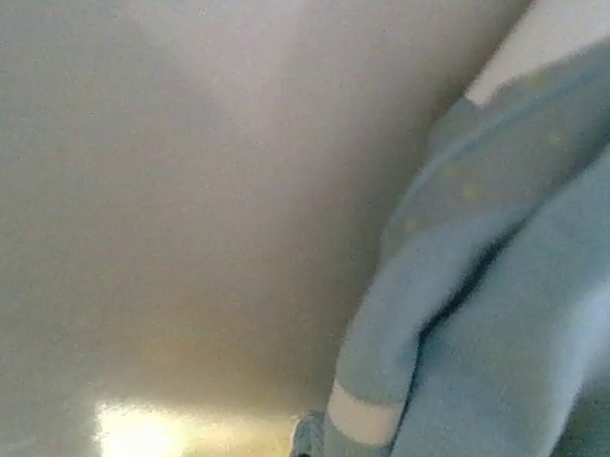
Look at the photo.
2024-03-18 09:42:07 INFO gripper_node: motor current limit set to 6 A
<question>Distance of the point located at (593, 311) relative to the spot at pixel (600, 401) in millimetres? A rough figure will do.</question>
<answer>18 millimeters.</answer>
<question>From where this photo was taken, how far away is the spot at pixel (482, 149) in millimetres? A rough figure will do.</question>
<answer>75 millimeters.</answer>
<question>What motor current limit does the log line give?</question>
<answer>The motor current limit was set to 6 A.</answer>
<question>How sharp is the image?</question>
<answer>Blurry and grainy</answer>
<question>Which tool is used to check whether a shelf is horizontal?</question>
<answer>A spirit level</answer>
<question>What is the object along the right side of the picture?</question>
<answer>It is a piece of soft, folded blue-grey fabric with some white parts.</answer>
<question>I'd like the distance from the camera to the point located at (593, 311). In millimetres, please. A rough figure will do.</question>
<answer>73 millimeters.</answer>
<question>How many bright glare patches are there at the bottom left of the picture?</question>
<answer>One</answer>
